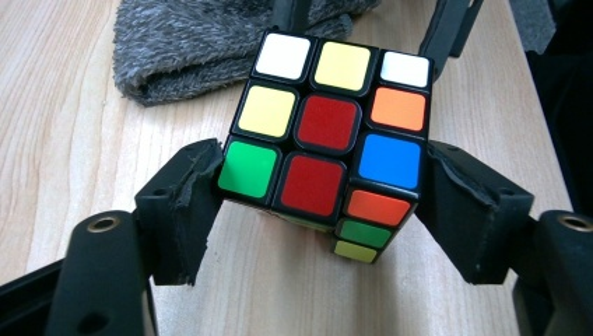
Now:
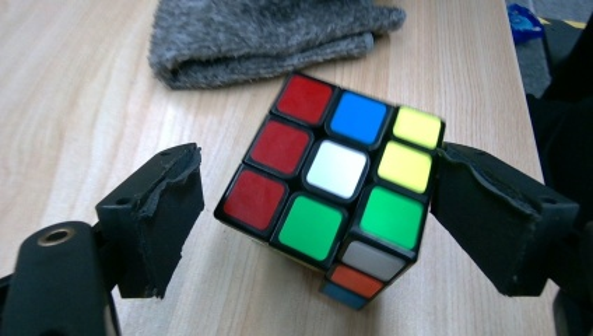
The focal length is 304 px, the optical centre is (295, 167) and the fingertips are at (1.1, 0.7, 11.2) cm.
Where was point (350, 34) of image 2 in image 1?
[325, 19]
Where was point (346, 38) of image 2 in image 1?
[321, 24]
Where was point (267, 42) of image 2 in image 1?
[235, 42]
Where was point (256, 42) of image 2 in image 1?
[223, 44]
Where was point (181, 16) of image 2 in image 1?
[138, 26]
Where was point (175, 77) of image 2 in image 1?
[145, 93]
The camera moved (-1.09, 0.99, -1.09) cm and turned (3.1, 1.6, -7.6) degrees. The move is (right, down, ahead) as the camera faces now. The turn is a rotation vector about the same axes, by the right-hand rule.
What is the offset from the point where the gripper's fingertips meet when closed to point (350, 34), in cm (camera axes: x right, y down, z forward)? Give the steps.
Match in image 1: (325, 19)
Lens distortion: small
With the camera's turn undone = (325, 19) rotated by (-3.1, -1.6, 7.6) degrees = (334, 44)
Shift in x = 334 - 350 = -16 px
Pixels from centre = 334 - 295 = 39 px
Depth = (focal length × move right - pixels from centre × move ahead) / shift = (304 × (-1.09) - 39 × (-1.09)) / (-16) = (-331.36 - (-42.51)) / (-16) = -288.85 / (-16) = 18.1 cm
Right of the camera = (x - centre x) × depth / focal length = (350 - 295) × 18.1 / 304 = 3.3 cm
Down from the camera = (y - centre y) × depth / focal length = (34 - 167) × 18.1 / 304 = -7.9 cm
Offset = (right, down, depth) - fingertips = (3.3, -7.9, 18.1) - (1.1, 0.7, 11.2) = (2.2, -8.6, 6.9) cm
Between the fingers? no
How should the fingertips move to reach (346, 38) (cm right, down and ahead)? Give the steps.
Match in image 1: (321, 24)
Lens distortion: small
With the camera's turn undone = (321, 24) rotated by (-3.1, -1.6, 7.6) degrees = (329, 48)
Shift in x = 329 - 346 = -17 px
Pixels from centre = 329 - 295 = 34 px
Depth = (focal length × move right - pixels from centre × move ahead) / shift = (304 × (-1.09) - 34 × (-1.09)) / (-17) = (-331.36 - (-37.06)) / (-17) = -294.3 / (-17) = 17.3 cm
Right of the camera = (x - centre x) × depth / focal length = (346 - 295) × 17.3 / 304 = 2.9 cm
Down from the camera = (y - centre y) × depth / focal length = (38 - 167) × 17.3 / 304 = -7.3 cm
Offset = (right, down, depth) - fingertips = (2.9, -7.3, 17.3) - (1.1, 0.7, 11.2) = (1.8, -8.0, 6.1) cm
Between the fingers? no
